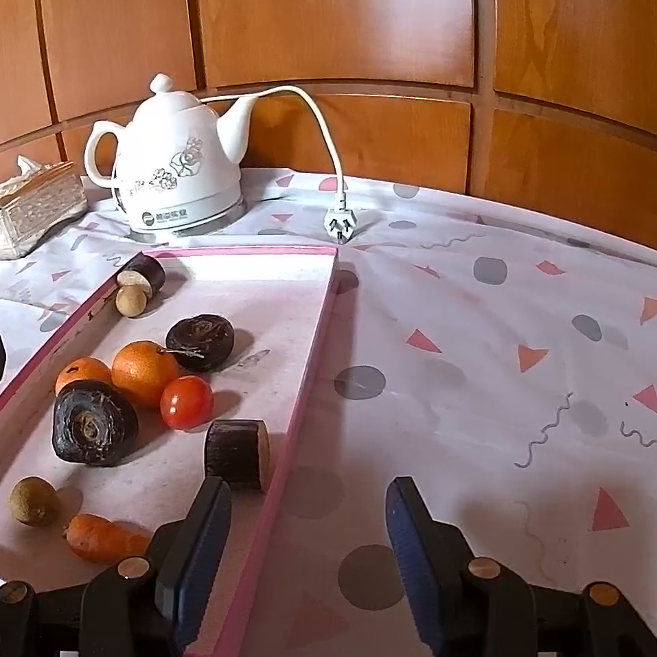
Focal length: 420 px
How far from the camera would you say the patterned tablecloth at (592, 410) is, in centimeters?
About 23.6 centimeters
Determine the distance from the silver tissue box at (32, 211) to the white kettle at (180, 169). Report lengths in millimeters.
About 292 millimeters
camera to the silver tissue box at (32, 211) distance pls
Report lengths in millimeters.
About 503 millimeters
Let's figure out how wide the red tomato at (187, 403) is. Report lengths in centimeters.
About 3.1 centimeters
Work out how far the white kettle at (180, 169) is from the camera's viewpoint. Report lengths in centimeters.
About 40.7 centimeters
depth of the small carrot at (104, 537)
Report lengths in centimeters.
About 16.0 centimeters
